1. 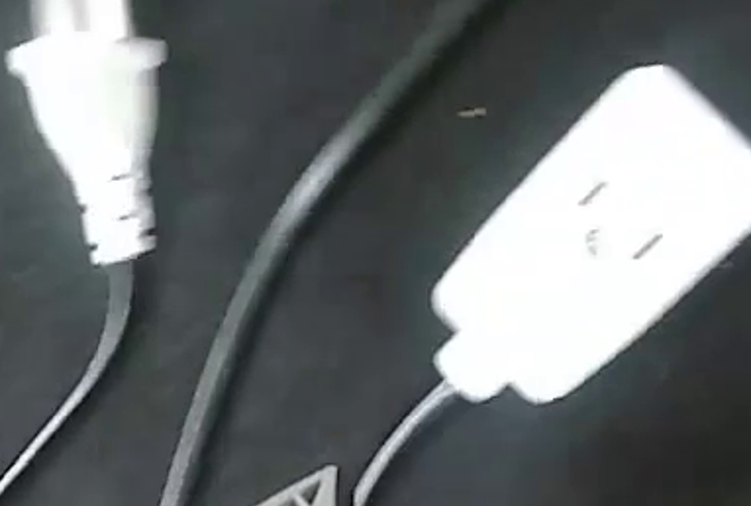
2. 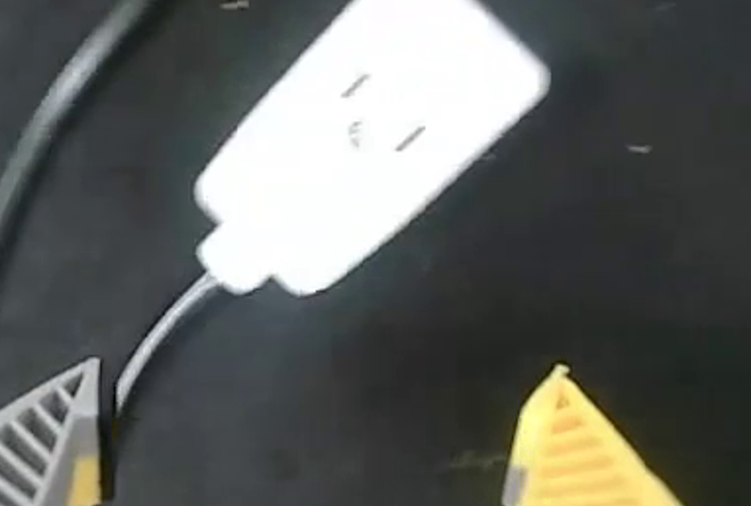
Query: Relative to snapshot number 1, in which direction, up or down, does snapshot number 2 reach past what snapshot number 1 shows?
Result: Down.
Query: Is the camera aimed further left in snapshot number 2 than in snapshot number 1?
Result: No.
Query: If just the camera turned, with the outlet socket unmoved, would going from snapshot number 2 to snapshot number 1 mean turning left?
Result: Yes.
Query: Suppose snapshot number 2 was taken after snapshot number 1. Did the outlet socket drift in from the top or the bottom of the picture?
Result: The bottom.
